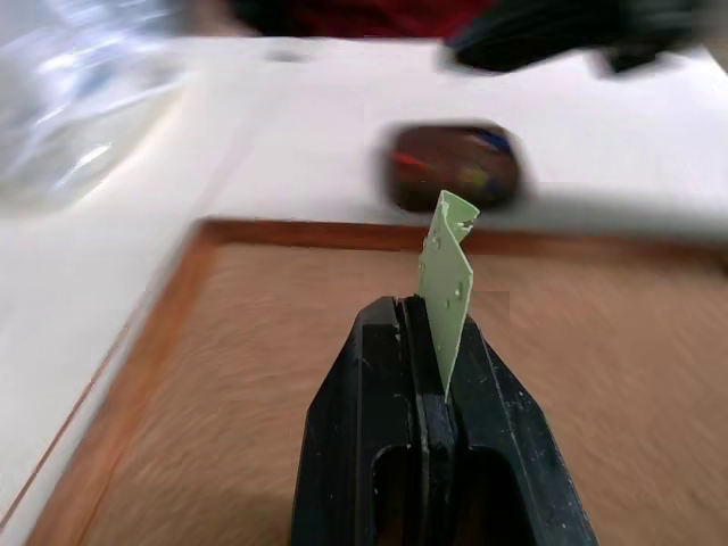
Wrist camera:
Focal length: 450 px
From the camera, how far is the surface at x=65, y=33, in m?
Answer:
0.284 m.
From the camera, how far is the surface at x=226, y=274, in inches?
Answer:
9.3 in.
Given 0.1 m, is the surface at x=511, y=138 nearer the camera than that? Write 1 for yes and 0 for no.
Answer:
0
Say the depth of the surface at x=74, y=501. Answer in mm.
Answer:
157 mm.
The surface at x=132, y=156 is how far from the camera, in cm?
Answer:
33.4 cm.
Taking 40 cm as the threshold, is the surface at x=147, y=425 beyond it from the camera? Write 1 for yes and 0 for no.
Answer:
0
